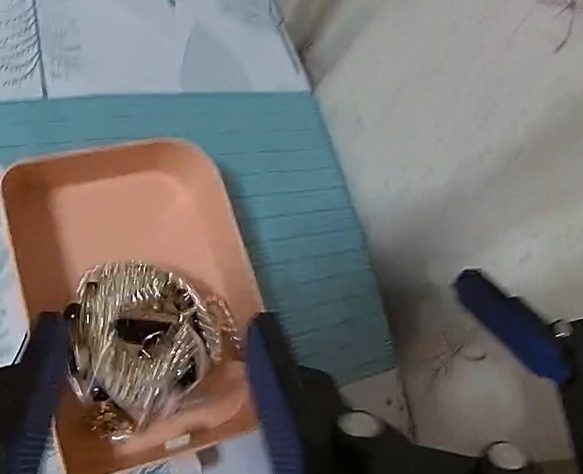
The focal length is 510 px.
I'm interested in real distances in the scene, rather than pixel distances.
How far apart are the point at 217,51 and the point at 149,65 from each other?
61 millimetres

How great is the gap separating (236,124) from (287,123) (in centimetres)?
4.5

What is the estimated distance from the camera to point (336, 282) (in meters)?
0.374

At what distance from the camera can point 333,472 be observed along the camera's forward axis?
0.247 ft

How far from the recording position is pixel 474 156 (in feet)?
1.013

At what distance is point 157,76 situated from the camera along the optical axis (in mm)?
357

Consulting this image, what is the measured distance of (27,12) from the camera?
322 millimetres

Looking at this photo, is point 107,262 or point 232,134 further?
point 232,134

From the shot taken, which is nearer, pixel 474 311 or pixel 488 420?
pixel 474 311

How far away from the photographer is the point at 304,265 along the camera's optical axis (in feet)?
1.199

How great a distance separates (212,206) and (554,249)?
0.221 m

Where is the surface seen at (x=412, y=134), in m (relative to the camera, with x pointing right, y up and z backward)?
(0.087, 0.068, -0.345)

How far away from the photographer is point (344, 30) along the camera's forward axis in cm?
45.9

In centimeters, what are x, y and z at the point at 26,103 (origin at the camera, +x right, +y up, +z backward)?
(-17.6, 9.1, -30.3)

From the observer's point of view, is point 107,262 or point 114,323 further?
point 107,262

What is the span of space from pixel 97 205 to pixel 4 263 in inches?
2.77

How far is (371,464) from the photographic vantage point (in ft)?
0.238
